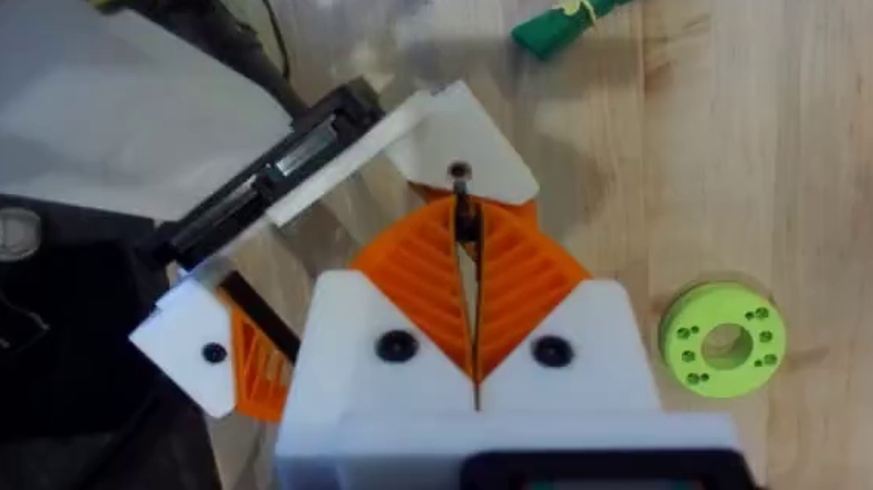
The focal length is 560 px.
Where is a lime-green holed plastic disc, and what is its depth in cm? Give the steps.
Position in the image: (728, 373)
Edge pixels: (659, 339), (785, 339)
Size in pixels = 785 − 659 = 126 px
True size ≈ 9.1 cm
Depth = focal length × true size / size in pixels = 560 × 9.1 / 126 = 40.4 cm
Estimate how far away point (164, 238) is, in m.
0.205
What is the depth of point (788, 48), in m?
0.378
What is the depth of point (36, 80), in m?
0.126
